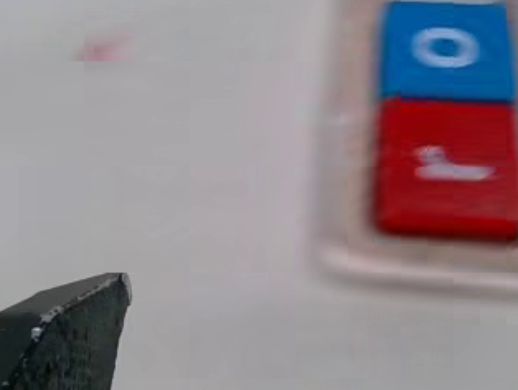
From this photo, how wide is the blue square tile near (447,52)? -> 3.1 centimetres.
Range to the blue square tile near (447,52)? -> 15.6 centimetres.
